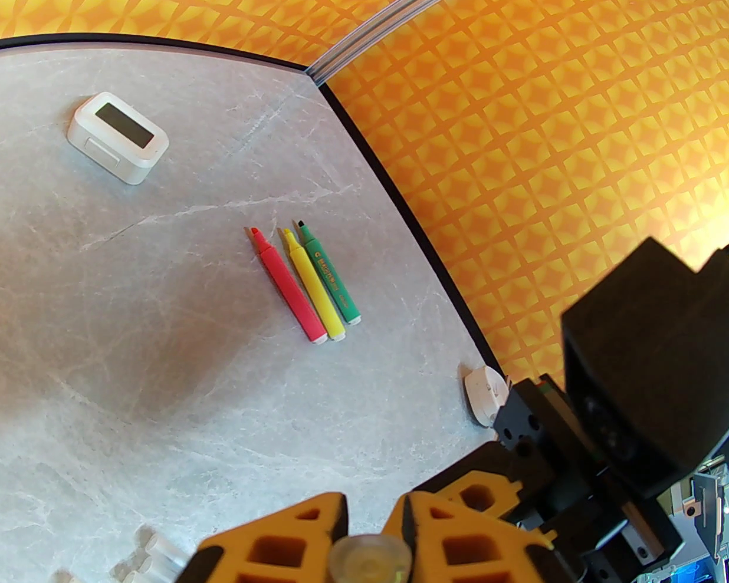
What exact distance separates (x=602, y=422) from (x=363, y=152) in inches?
26.54

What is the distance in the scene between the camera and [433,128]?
2.205 ft

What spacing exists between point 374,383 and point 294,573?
0.358m

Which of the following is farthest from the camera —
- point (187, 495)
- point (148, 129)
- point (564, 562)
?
point (148, 129)

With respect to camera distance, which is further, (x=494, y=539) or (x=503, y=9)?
(x=503, y=9)

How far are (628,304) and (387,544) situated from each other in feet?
0.210

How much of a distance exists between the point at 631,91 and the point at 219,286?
71.0 centimetres

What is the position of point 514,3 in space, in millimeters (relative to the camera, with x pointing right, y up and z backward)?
(269, 525, -522)

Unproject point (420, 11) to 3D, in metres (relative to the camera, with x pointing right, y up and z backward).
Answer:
(0.104, 0.525, -0.588)

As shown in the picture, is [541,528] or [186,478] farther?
[186,478]

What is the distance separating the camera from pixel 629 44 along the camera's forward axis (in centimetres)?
46.1

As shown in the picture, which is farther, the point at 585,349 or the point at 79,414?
the point at 79,414

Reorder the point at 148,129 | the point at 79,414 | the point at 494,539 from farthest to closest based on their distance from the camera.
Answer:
the point at 148,129, the point at 79,414, the point at 494,539

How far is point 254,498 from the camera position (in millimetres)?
240

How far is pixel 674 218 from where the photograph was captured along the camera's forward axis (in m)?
0.536

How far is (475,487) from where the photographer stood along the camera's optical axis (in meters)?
0.118

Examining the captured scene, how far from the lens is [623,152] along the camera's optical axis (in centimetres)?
54.4

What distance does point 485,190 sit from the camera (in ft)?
2.214

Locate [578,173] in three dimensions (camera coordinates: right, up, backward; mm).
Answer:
(373, 210, -594)

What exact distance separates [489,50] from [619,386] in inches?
27.97

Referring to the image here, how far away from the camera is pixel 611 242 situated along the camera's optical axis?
0.606 meters

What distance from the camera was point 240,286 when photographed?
0.321 m

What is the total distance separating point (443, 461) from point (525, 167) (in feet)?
1.644
